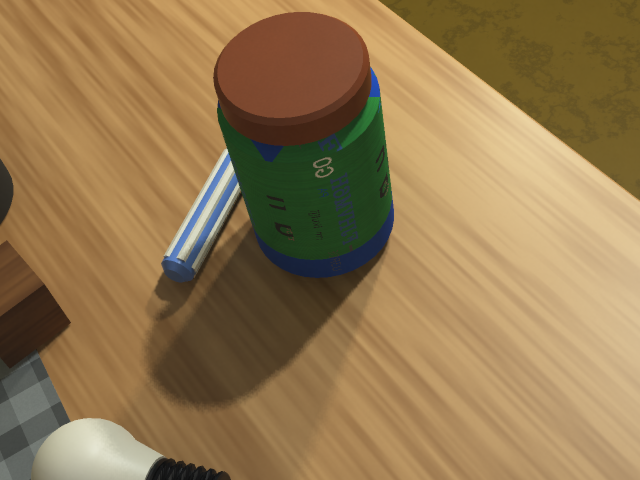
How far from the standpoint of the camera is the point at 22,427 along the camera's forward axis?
402 millimetres

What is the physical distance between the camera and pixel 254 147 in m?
0.359

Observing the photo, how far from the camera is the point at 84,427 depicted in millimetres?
355

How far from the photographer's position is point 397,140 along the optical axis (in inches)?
18.38

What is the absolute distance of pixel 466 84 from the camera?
0.482 m

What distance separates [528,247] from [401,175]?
2.80 inches

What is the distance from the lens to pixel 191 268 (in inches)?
16.74

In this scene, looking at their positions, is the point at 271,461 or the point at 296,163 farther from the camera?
the point at 271,461

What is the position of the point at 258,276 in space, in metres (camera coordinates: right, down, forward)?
(-0.028, 0.017, 0.432)

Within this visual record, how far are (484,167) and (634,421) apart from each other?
13.9 centimetres

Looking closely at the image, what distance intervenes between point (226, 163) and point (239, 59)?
0.096 m

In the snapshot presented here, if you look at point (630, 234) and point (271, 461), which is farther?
point (630, 234)

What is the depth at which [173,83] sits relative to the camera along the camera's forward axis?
51.0cm

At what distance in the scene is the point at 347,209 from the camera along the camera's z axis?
1.263ft

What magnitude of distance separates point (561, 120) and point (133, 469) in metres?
1.057

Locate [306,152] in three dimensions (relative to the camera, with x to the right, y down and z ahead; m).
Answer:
(-0.005, -0.033, 0.354)

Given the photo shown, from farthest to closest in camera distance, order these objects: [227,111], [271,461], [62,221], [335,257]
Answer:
1. [62,221]
2. [335,257]
3. [271,461]
4. [227,111]
